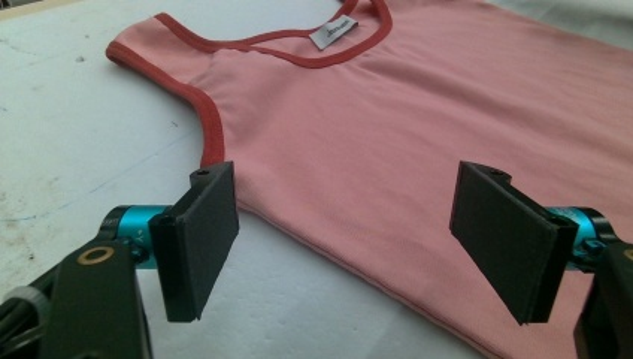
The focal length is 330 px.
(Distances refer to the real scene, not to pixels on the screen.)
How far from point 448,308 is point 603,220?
63mm

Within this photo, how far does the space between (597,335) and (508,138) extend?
0.15 m

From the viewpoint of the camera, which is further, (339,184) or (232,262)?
(339,184)

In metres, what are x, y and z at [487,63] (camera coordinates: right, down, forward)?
(0.133, -0.091, 0.252)

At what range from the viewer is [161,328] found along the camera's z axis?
110 millimetres

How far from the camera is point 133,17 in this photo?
264mm

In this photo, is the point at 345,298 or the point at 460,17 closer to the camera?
the point at 345,298

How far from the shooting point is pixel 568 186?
0.17 meters

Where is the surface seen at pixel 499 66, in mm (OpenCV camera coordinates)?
(142, -88, 250)

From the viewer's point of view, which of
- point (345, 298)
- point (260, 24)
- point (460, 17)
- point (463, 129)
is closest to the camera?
point (345, 298)

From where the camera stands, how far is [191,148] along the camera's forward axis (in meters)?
0.17

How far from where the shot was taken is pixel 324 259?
0.432 ft

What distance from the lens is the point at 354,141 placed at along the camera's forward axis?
7.10 inches

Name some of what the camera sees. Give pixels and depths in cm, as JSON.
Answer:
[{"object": "pink cloth", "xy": [417, 141], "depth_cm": 18.4}]

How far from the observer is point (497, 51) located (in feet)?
0.88

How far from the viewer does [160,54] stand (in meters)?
0.23

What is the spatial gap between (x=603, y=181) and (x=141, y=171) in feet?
0.79

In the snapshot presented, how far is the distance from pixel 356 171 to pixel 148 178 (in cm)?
10.1
